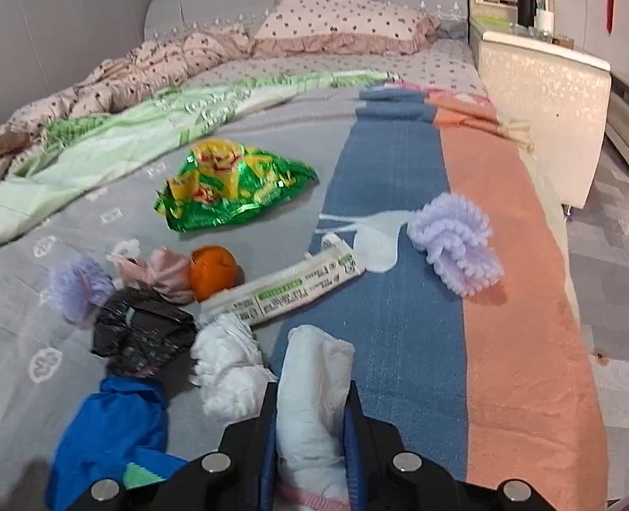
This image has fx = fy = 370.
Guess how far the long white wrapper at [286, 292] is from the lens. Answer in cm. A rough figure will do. approximately 26 cm
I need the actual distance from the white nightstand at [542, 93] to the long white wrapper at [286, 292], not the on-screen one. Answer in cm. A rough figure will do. approximately 112 cm
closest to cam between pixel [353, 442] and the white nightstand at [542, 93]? pixel [353, 442]
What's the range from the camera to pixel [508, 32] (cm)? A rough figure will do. approximately 94 cm
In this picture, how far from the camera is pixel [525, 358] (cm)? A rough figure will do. approximately 21 cm
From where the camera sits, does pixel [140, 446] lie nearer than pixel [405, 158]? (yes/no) yes
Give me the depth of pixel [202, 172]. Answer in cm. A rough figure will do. approximately 37 cm
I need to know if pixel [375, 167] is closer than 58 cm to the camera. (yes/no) yes
